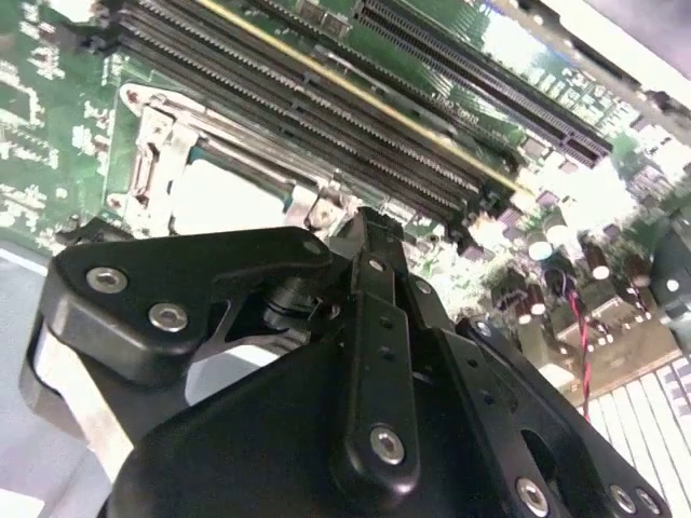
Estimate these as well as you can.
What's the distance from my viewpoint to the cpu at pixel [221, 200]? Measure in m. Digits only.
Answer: 0.171
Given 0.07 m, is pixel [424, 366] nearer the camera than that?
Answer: no
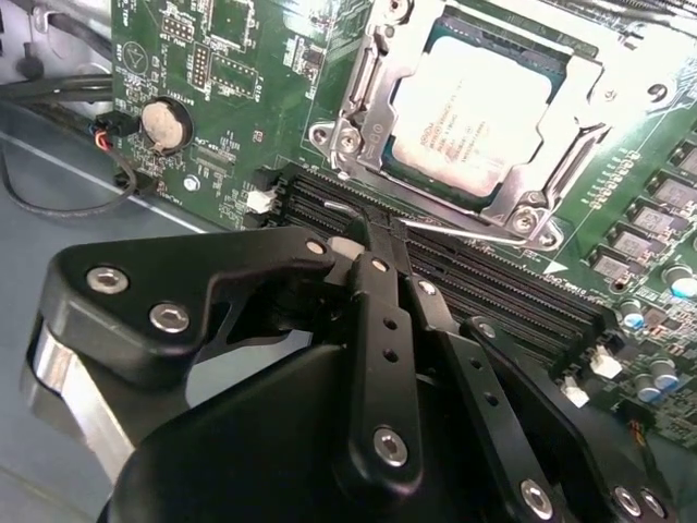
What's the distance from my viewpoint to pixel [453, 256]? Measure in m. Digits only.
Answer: 0.173
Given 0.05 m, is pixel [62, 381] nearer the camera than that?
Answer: no
